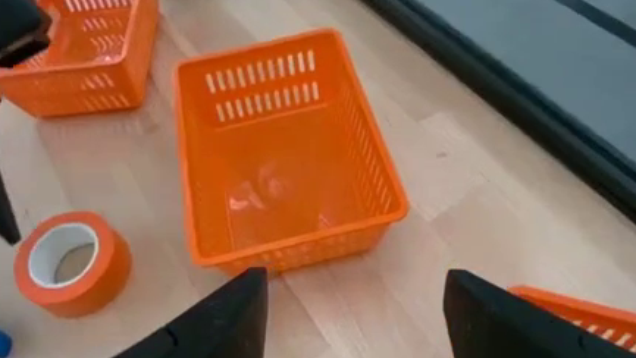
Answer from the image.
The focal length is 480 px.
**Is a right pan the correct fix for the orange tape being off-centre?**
no

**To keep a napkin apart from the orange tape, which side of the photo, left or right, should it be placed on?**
right

